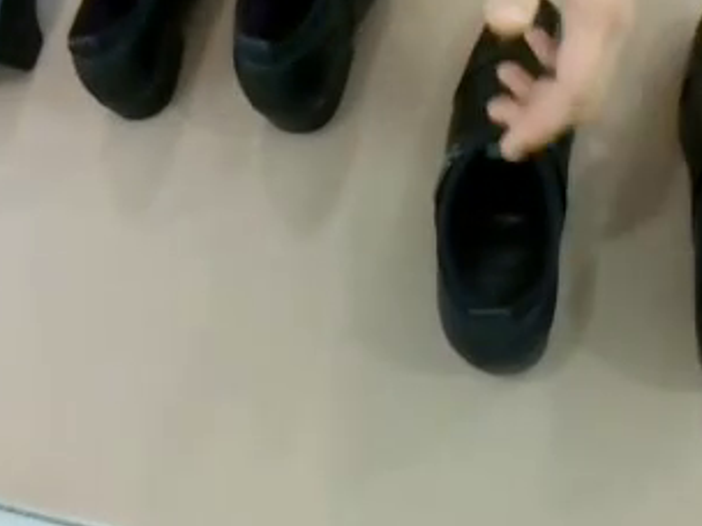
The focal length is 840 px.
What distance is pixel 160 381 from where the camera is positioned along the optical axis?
0.59 metres

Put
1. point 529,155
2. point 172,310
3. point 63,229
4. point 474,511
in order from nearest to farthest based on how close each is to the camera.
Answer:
point 529,155
point 474,511
point 172,310
point 63,229

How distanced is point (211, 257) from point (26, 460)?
21.2 cm

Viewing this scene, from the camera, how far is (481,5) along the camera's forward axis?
2.028ft

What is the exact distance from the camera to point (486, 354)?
0.47 metres

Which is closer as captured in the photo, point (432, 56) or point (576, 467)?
point (576, 467)

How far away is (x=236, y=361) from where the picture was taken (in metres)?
0.58

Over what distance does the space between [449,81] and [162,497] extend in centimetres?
36.0

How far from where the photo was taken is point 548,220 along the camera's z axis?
0.47 meters

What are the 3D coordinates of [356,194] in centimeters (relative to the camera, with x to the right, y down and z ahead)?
(0.4, -4.8, 59.3)

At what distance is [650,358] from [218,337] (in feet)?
0.97

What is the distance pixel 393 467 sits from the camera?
1.730 feet

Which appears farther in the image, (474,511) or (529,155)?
(474,511)

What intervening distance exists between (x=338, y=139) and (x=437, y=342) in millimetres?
170

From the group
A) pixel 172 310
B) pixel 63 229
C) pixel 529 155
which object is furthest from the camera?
pixel 63 229

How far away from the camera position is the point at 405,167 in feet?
1.94

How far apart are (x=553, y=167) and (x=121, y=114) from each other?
0.35m

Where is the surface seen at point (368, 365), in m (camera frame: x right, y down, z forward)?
(0.011, 0.068, 0.552)

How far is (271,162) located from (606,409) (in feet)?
0.98

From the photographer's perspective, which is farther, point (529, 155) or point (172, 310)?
point (172, 310)

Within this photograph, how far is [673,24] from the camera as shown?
0.57 m

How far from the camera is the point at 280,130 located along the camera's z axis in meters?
0.63

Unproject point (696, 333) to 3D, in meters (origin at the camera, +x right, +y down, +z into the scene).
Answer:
(0.220, 0.043, 0.503)
